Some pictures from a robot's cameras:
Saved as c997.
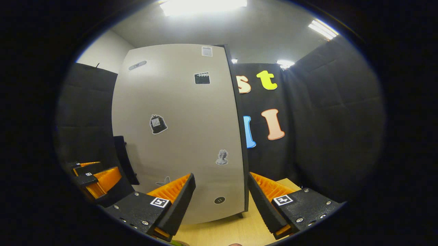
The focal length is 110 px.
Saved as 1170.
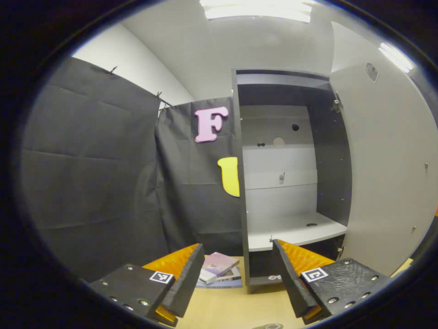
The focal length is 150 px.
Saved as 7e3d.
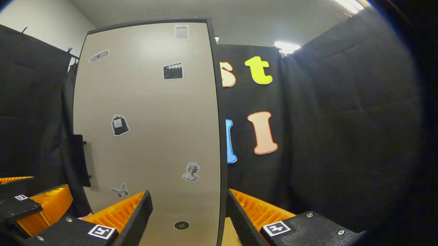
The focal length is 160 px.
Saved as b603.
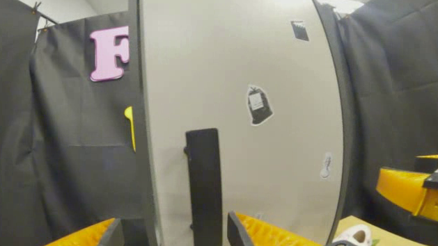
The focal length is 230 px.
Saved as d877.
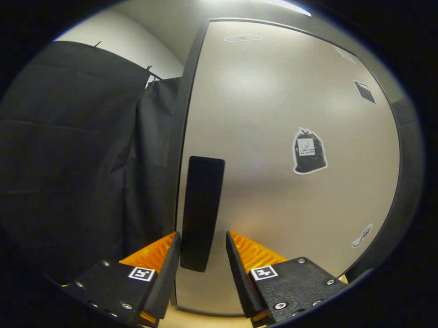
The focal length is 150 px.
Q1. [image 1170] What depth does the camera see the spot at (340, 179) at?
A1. roughly 40.8cm

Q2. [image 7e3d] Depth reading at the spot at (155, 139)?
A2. roughly 28.7cm

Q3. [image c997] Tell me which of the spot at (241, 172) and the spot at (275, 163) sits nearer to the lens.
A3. the spot at (241, 172)

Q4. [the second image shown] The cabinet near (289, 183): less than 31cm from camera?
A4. no

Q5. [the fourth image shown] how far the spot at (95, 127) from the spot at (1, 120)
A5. roughly 46.9cm

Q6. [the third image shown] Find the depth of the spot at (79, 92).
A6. roughly 24.4cm

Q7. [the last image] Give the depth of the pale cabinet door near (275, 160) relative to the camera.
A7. roughly 13.9cm

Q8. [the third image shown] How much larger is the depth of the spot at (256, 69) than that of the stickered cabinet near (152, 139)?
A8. roughly 81.7cm

